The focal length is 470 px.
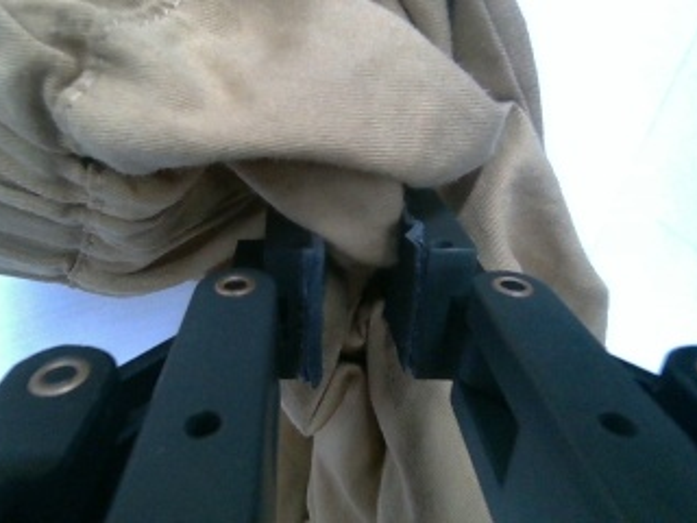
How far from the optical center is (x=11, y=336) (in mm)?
158

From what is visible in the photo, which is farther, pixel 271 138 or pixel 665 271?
pixel 665 271

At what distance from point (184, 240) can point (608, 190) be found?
0.729 ft

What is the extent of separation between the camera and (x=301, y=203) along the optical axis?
0.087 m

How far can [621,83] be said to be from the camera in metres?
0.276

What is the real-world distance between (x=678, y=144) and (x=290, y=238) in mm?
270

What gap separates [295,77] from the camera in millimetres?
77

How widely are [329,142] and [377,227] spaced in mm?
21

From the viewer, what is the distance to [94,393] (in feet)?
0.191

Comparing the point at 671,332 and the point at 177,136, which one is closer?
the point at 177,136

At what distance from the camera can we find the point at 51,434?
0.052m

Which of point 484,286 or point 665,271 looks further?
point 665,271

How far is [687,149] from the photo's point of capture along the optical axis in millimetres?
269

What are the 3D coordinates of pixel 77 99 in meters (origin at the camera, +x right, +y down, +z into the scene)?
(-0.040, -0.024, 0.067)

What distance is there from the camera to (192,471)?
1.87 inches

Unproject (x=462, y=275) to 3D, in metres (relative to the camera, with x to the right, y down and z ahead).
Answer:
(0.020, 0.003, 0.086)

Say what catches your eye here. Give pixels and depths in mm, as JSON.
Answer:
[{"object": "tan cloth", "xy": [312, 142], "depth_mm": 77}]
